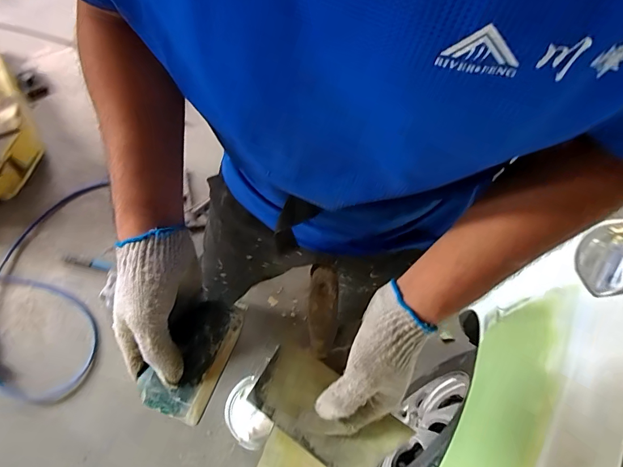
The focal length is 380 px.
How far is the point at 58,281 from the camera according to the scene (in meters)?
1.195

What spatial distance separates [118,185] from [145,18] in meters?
0.139

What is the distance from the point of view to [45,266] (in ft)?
3.977

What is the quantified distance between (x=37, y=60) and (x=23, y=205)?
614mm

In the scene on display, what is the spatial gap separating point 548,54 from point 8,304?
1.461m

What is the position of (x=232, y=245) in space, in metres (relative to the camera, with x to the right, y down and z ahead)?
(-0.131, 0.017, 0.630)

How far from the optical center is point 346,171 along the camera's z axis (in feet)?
0.986

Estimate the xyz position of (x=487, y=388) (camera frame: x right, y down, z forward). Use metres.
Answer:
(0.278, 0.243, 0.639)

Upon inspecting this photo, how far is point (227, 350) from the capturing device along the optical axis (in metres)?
0.346

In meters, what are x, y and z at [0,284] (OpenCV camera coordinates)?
(-0.960, 0.153, 1.173)

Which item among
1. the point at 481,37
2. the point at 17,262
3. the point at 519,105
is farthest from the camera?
the point at 17,262

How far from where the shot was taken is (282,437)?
386 millimetres

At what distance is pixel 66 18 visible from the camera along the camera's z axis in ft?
5.141

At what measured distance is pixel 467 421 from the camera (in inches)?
24.67

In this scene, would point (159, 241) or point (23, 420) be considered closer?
point (159, 241)

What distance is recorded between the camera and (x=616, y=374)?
20.73 inches

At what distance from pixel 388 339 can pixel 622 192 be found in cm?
21.8

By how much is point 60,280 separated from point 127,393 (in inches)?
15.96

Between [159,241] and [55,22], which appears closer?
[159,241]

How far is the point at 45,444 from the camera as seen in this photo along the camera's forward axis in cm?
107.6

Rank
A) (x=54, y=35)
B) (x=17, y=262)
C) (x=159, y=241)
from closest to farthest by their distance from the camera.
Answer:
(x=159, y=241) < (x=17, y=262) < (x=54, y=35)

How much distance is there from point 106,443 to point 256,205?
3.208 feet

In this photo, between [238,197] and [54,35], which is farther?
[54,35]
